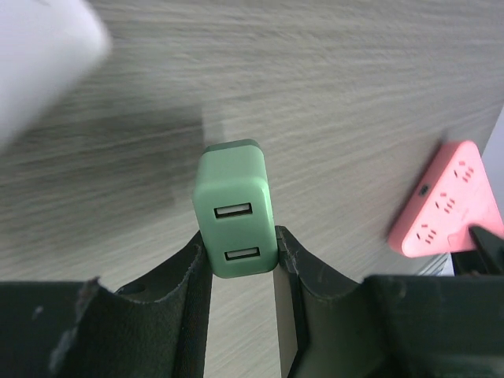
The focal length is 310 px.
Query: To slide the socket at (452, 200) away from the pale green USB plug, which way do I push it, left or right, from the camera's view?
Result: right
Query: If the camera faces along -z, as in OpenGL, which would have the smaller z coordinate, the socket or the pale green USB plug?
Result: the socket
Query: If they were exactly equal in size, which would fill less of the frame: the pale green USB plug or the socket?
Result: the socket
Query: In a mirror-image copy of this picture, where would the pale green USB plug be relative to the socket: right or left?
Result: right
